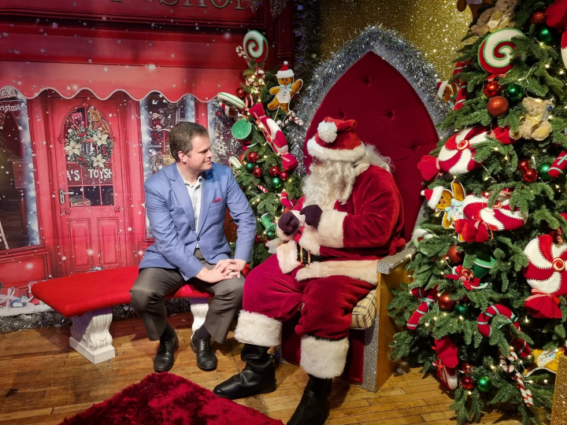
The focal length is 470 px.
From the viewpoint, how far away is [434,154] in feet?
8.91

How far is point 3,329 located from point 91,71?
221 cm

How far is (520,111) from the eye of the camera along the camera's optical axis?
7.41 ft

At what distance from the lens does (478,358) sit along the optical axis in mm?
2665

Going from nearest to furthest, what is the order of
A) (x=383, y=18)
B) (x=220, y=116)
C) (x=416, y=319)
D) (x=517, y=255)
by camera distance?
(x=517, y=255), (x=416, y=319), (x=383, y=18), (x=220, y=116)

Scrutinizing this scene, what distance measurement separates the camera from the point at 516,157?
7.53ft

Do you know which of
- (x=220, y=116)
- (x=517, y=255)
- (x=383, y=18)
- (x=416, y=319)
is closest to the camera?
(x=517, y=255)

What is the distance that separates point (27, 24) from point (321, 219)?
280cm

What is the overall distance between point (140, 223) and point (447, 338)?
9.08 feet

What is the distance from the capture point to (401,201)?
2.87 m

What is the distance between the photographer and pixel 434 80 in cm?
302

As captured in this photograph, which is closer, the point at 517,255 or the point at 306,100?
the point at 517,255

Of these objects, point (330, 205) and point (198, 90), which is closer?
point (330, 205)

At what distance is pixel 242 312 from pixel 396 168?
1.42 meters

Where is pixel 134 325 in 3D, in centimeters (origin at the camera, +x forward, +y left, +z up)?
(389, 123, -93)

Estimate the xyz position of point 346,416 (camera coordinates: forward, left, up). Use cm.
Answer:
(260, -34, -112)

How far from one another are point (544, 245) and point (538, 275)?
0.14 m

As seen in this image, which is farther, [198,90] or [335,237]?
[198,90]

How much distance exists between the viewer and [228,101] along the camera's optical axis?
395 centimetres

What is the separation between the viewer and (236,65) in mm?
4188

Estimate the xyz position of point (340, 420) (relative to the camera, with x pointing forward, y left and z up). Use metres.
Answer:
(2.56, -0.31, -1.12)

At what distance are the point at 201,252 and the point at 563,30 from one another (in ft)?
7.97

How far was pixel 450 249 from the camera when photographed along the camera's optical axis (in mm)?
2501
